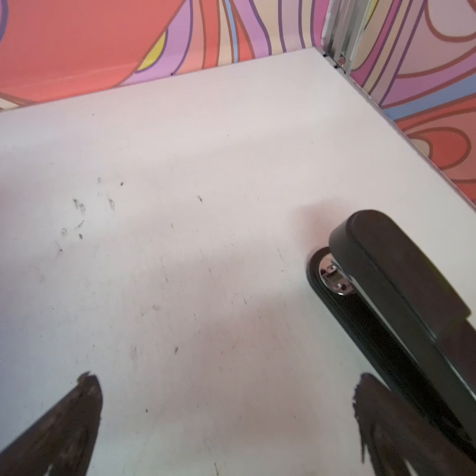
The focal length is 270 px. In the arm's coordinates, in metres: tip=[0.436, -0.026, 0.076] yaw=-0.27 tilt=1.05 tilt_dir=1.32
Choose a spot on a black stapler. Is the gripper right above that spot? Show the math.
Black stapler: pixel (401, 311)
Spot straight below the gripper: (229, 402)
Error right in the picture: about 0.081 m
Error up in the picture: about 0.030 m
Picture right, in the arm's axes = (cos(yaw), sin(yaw)) = (cos(-0.27), sin(-0.27)) = (0.964, -0.267)
Picture up, in the arm's axes = (-sin(yaw), cos(yaw)) = (0.267, 0.964)
Move = error right * picture right + error up * picture up = 0.081 * (0.964, -0.267) + 0.030 * (0.267, 0.964) = (0.086, 0.007) m
New position = tip + move = (0.436, -0.026) + (0.086, 0.007) = (0.522, -0.019) m
Length of the move = sqrt(0.086^2 + 0.007^2) = 0.086 m
Lined up (within 0.02 m)? 0.086 >= 0.02, so no
